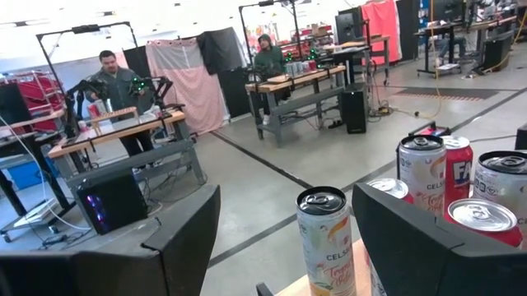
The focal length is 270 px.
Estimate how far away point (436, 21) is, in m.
4.729
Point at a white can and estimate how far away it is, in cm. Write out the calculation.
Pixel: (327, 238)
Edges: (302, 243), (352, 239)
Size in pixels = √((352 - 302)² + (243 - 239)²) = 50 px
Real size ≈ 5.4 cm
Distance from the camera = focal length × real size / size in pixels = 270 × 5.4 / 50 = 29.2 cm
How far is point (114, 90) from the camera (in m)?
2.888
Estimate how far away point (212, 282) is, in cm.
172.7
